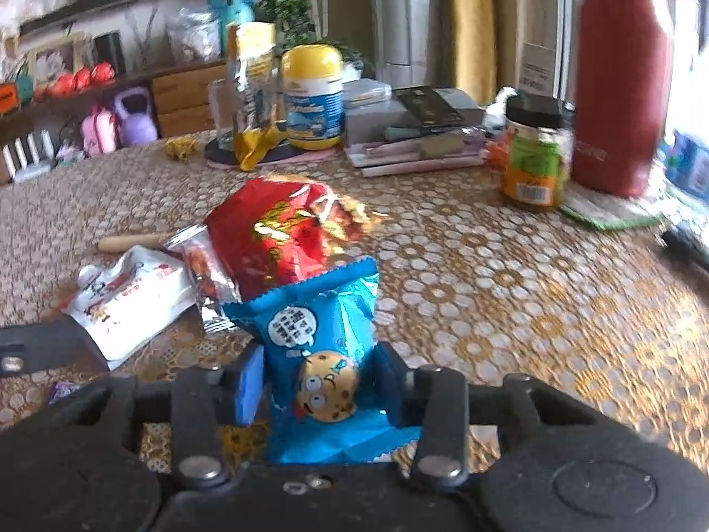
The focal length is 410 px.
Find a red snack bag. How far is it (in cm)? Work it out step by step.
Pixel: (280, 229)
Opposite edges: (222, 262), (339, 195)
Size in pixels = √((339 - 222)² + (262 - 195)²) = 135 px
Physical size ≈ 7.4 cm
Distance from the camera = focal length · physical size / size in pixels = 410 · 7.4 / 135 = 22.5 cm
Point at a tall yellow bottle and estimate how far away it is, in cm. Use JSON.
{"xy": [310, 68], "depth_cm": 37.6}
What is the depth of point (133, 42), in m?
1.524
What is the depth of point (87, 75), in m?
1.399
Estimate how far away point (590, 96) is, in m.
0.294
